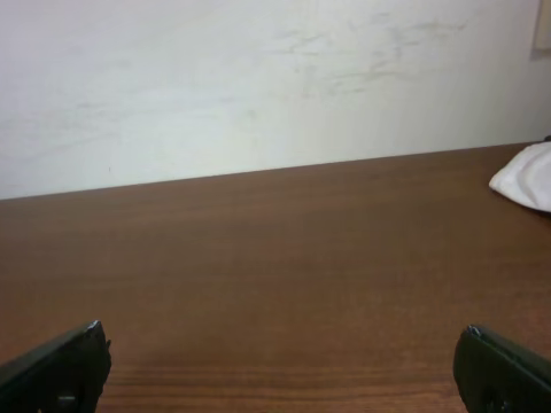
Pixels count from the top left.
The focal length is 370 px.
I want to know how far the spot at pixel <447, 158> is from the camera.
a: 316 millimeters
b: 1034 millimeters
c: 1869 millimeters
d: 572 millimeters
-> d
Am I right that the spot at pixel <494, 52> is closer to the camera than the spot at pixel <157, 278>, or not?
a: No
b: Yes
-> a
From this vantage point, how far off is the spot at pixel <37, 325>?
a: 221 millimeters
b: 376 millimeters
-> b
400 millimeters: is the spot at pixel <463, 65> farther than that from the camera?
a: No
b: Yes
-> b
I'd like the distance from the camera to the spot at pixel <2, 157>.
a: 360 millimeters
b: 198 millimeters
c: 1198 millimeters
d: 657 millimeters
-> d
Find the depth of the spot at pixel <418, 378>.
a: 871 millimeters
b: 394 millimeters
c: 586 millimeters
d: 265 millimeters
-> d
